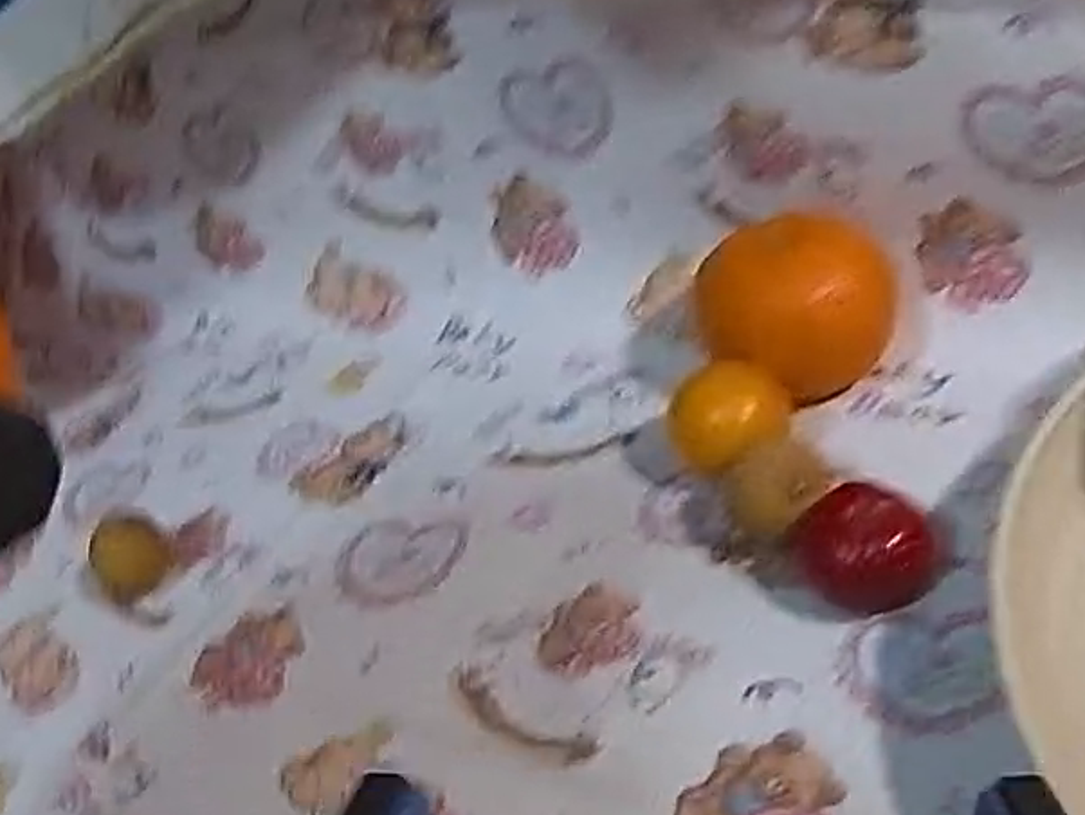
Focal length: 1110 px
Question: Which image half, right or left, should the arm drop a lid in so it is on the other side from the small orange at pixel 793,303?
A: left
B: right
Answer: A

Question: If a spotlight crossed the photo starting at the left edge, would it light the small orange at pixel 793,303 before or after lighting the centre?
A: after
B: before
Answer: A

